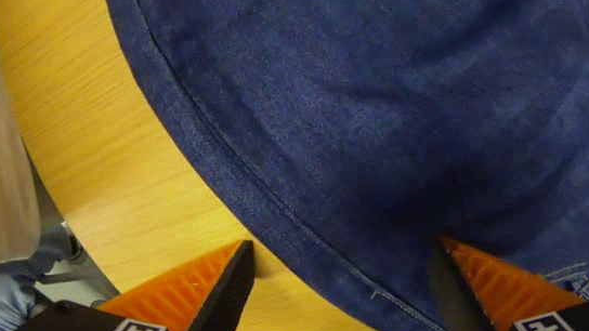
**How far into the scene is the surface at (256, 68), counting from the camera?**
about 4.8 inches

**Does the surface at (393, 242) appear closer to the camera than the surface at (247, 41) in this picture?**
no

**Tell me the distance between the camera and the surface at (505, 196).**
about 5.2 inches

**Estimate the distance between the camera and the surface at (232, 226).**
about 5.4 inches

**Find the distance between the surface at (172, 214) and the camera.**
about 5.3 inches

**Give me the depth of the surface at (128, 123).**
about 5.0 inches

